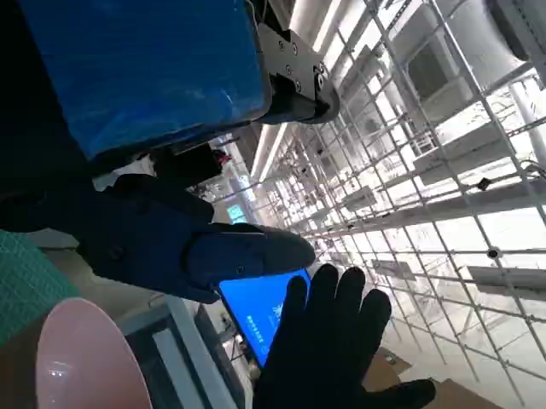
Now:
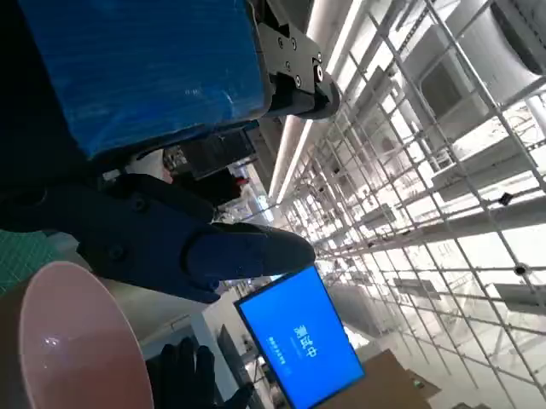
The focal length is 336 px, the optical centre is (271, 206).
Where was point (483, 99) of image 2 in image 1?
[468, 83]
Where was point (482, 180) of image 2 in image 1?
[462, 165]
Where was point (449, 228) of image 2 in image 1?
[427, 212]
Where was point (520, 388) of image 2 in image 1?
[485, 364]
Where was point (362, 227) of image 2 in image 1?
[343, 208]
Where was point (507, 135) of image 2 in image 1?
[489, 120]
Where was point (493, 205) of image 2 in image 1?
[471, 190]
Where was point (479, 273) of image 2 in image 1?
[453, 255]
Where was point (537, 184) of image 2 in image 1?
[514, 170]
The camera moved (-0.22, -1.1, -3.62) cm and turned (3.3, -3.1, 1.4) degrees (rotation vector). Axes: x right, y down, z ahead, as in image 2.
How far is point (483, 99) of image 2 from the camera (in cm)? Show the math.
In image 1: (468, 83)
Lens distortion: small
Corrected for the turn = (468, 83) rotated by (-3.3, 3.1, -1.4) degrees = (486, 96)
Shift in x = 486 - 483 = 3 px, too small to triangulate
Depth: about 265.7 cm
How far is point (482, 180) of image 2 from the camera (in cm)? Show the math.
In image 1: (462, 165)
Lens distortion: small
Corrected for the turn = (462, 165) rotated by (-3.3, 3.1, -1.4) degrees = (485, 179)
Shift in x = 485 - 482 = 3 px, too small to triangulate
Depth: about 313.9 cm
